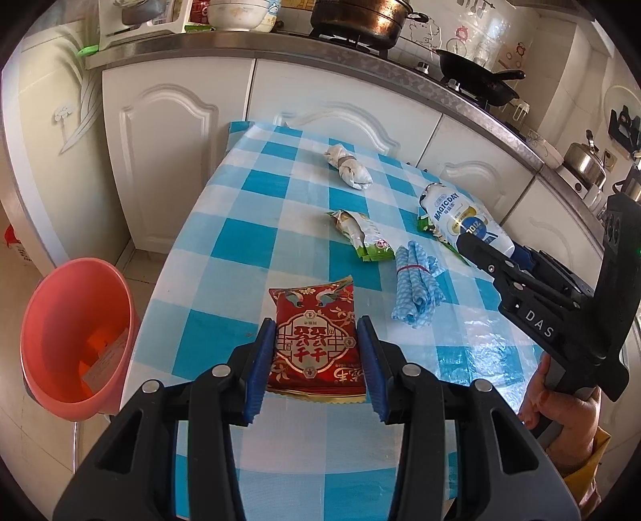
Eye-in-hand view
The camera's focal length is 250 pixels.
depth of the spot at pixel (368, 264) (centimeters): 26.1
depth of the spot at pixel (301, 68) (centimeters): 36.6
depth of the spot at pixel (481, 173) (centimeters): 53.2
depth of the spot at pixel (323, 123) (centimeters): 46.0
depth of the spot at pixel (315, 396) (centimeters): 9.9
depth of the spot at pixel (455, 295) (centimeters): 27.2
